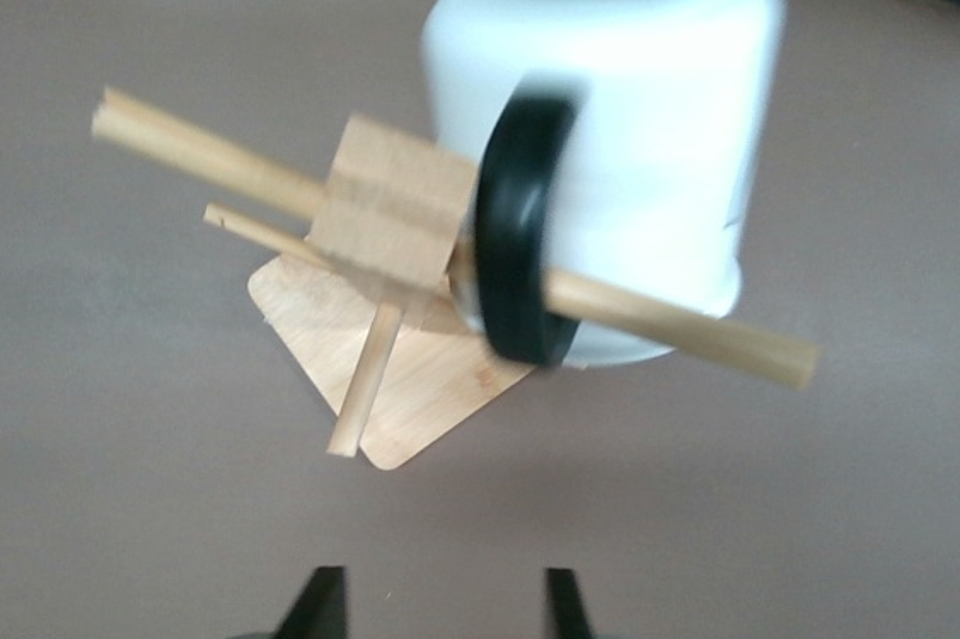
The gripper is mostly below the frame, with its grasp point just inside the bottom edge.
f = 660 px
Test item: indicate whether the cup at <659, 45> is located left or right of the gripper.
right
